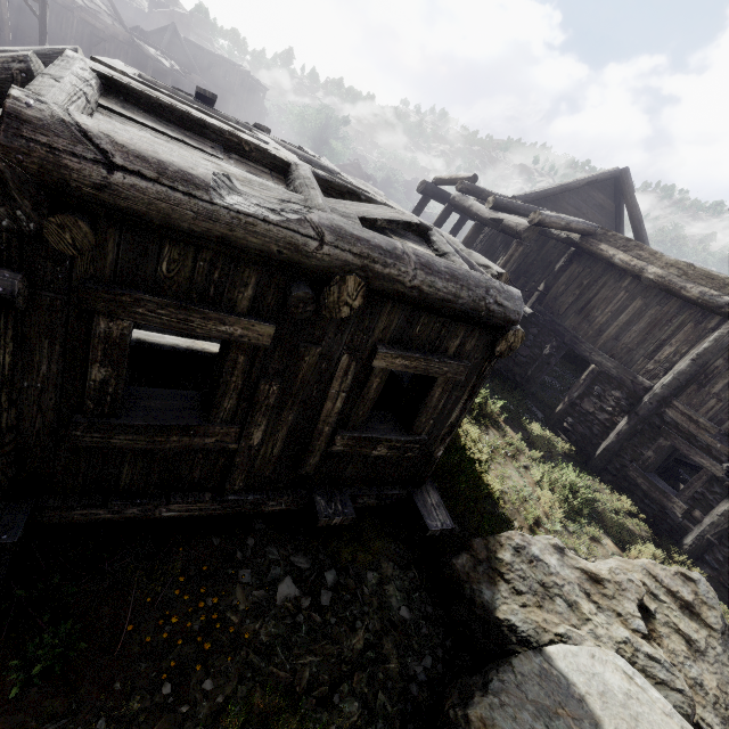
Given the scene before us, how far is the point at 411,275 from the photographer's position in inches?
130

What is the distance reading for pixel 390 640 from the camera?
3967mm

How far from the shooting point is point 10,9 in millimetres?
27953

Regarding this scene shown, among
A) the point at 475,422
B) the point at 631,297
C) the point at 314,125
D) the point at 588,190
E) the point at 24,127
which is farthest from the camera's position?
the point at 314,125

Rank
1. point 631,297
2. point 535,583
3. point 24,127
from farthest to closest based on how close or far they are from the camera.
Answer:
point 631,297
point 535,583
point 24,127

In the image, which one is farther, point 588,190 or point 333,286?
point 588,190

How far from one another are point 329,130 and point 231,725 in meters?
61.0

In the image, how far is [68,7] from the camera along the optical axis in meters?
26.9

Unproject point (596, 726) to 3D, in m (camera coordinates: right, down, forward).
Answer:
(1.93, 3.00, 3.03)

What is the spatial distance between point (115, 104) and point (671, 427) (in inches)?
461

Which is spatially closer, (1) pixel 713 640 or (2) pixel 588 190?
(1) pixel 713 640

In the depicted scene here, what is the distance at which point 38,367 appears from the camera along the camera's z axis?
2.60 m

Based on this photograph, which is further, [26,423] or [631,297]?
[631,297]

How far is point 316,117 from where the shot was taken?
53656mm

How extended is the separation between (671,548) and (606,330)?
5.58 metres

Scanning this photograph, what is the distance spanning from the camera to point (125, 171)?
2.16m

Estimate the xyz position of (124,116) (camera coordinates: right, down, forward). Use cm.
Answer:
(-221, -228, 336)

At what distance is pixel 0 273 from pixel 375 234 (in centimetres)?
249

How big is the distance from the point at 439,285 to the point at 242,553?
3.57m

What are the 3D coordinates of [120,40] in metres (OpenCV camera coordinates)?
(-20.57, -27.28, 30.69)

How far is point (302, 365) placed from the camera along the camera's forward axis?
11.3ft

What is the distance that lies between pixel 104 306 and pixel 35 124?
41.1 inches

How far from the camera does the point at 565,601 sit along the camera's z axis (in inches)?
168
